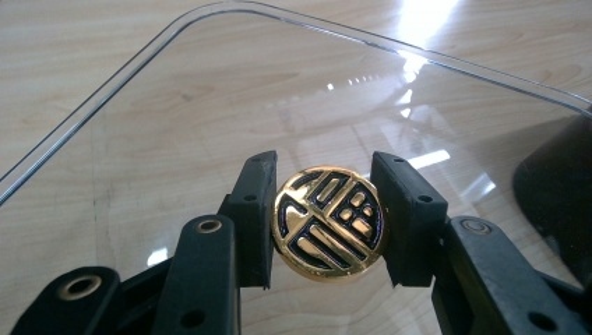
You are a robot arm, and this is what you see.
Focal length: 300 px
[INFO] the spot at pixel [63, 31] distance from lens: 26.8 cm
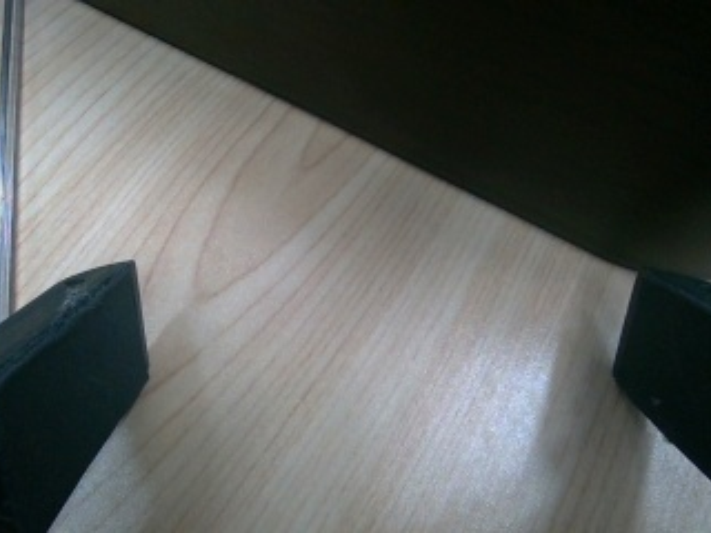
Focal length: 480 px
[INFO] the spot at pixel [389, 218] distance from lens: 11.0 cm
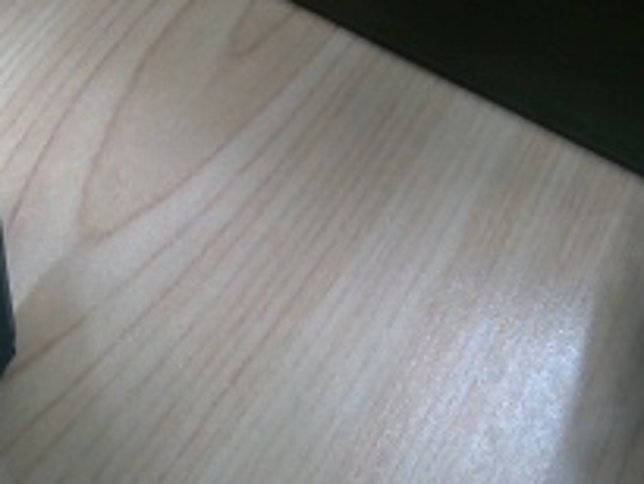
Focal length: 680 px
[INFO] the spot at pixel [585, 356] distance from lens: 9.8 cm
